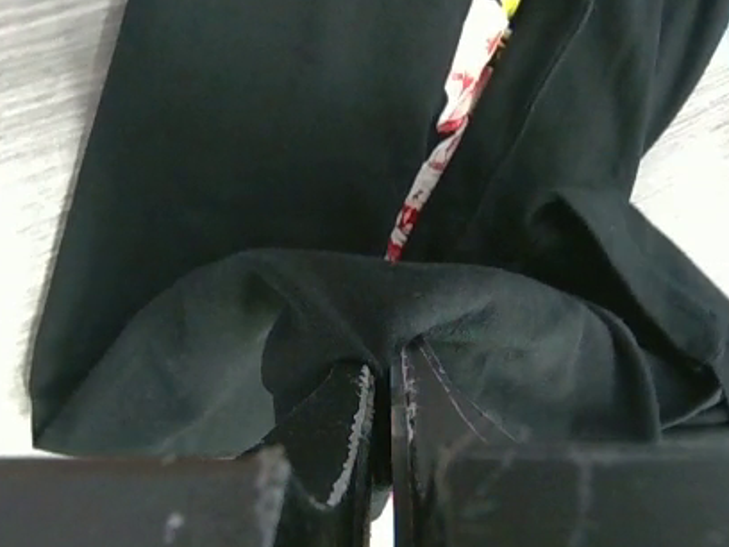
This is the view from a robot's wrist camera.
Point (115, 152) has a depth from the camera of 8.2 inches.
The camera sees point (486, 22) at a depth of 9.9 inches.
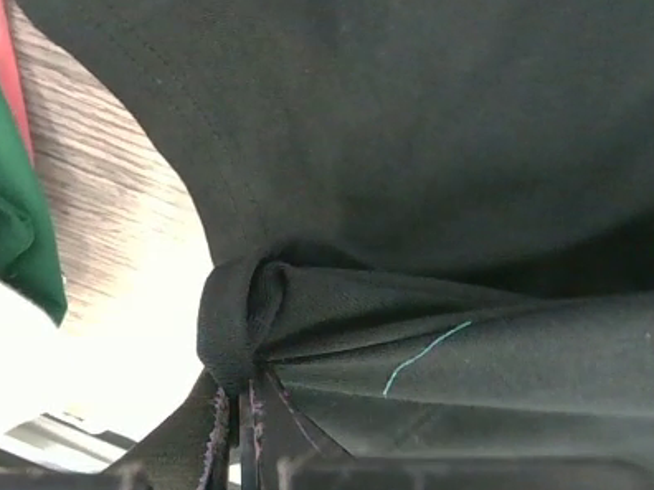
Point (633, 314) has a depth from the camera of 6.9 inches.
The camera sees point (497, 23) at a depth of 6.4 inches.
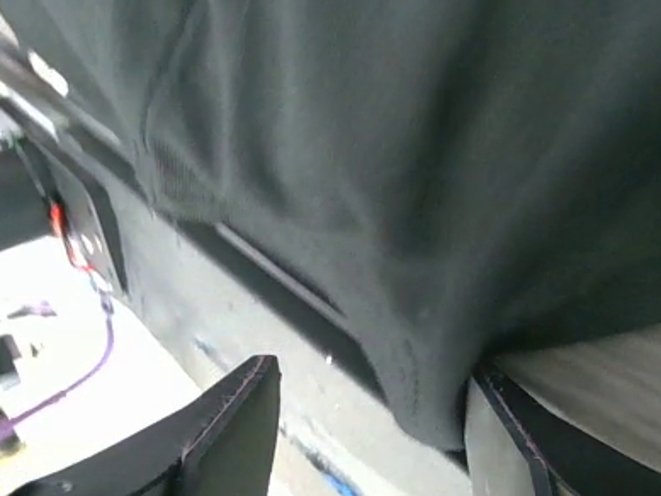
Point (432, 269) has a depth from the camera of 5.2 inches.
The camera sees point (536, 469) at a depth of 3.2 inches.
